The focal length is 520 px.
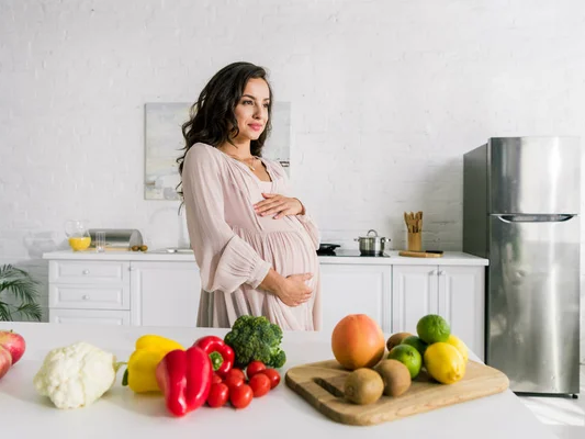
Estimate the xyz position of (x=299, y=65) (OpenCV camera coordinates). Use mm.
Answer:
(53, -1242, 4207)

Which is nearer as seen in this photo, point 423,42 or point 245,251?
point 245,251

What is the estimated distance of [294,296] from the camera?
5.89ft

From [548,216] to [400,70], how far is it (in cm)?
161

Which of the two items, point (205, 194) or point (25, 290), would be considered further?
point (25, 290)

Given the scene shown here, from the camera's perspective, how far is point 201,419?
35.0 inches

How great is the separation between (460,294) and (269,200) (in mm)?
2112

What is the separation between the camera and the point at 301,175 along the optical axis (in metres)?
4.22

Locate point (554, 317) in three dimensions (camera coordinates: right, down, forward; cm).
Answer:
(172, 65, 344)

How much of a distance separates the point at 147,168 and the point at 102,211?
52cm

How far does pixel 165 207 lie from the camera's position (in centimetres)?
428

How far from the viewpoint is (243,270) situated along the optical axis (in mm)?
1710

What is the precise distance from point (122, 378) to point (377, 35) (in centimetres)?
373

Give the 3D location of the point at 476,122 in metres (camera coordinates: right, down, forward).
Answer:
(1.46, -0.77, 4.15)

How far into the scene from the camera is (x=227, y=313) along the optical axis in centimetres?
182

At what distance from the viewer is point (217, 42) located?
425 centimetres

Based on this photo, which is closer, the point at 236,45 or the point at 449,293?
the point at 449,293

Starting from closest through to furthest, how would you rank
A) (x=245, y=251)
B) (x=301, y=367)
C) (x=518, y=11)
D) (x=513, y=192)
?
(x=301, y=367) → (x=245, y=251) → (x=513, y=192) → (x=518, y=11)

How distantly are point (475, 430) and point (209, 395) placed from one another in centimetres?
46

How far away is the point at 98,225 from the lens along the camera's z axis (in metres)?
4.31

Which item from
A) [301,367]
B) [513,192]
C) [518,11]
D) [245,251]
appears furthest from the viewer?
[518,11]

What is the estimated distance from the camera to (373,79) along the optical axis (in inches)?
165

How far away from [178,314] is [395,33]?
274cm
